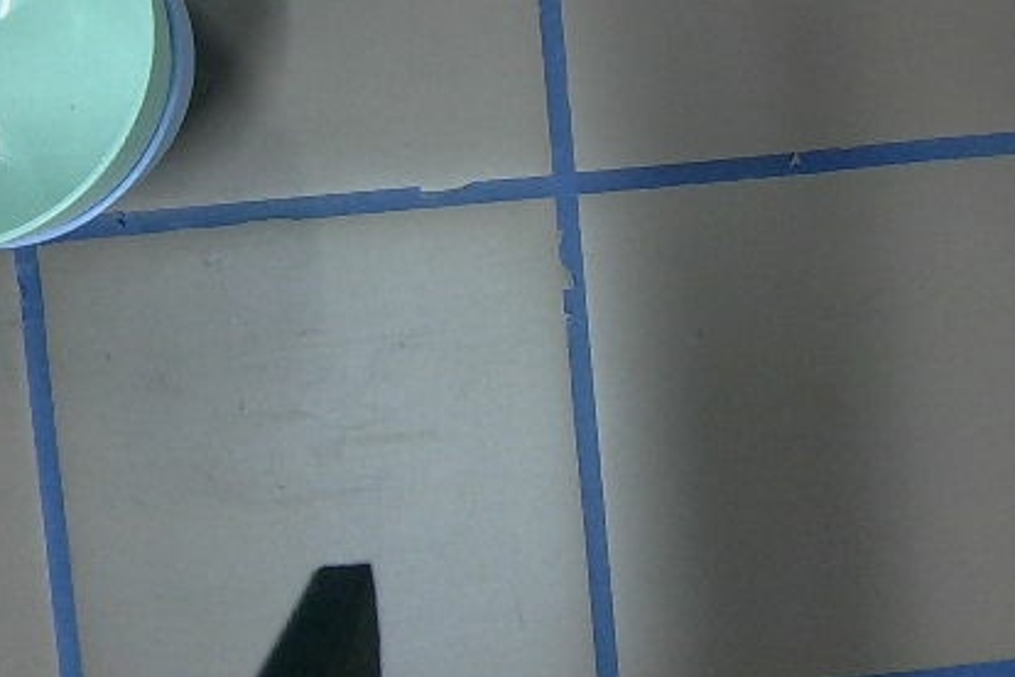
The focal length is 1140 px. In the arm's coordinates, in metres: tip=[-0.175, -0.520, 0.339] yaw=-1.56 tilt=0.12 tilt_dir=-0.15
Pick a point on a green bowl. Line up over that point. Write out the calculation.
Green bowl: at (1, 23)
Spot straight below the gripper: (648, 306)
Offset right in the picture ≈ -0.276 m
Offset up in the picture ≈ 0.129 m
Picture right, in the arm's axes = (cos(yaw), sin(yaw)) = (cos(-1.56), sin(-1.56)) = (0.011, -1.000)
Picture up, in the arm's axes = (-sin(yaw), cos(yaw)) = (1.000, 0.011)
Move = offset right * picture right + offset up * picture up = -0.276 * (0.011, -1.000) + 0.129 * (1.000, 0.011) = (0.126, 0.277) m
Goal = tip + move = (-0.175, -0.520) + (0.126, 0.277) = (-0.049, -0.243) m
Length of the move = sqrt(0.126^2 + 0.277^2) = 0.304 m
Lined up to begin with (within 0.02 m)? 0.304 >= 0.02, so no
